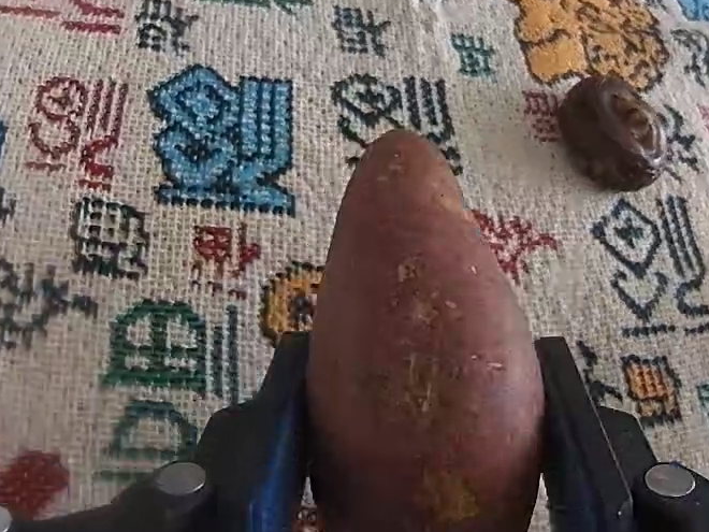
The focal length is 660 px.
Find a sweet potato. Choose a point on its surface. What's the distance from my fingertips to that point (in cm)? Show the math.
Where the fingertips would meet: at (419, 355), depth ≈ 13.1 cm
Sweet potato: at (421, 373), depth ≈ 9.0 cm
Forward = object depth - fingertip depth = 9.0 - 13.1 = -4.1 cm
Right of the fingertips ≈ 0.0 cm
Down from the fingertips ≈ -0.8 cm
Total distance = √(forward² + right² + down²) = √((-4.1)² + 0.0² + (-0.8)²) = 4.2 cm
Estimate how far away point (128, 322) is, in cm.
15.2
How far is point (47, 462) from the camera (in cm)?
12.7
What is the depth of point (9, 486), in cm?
12.0
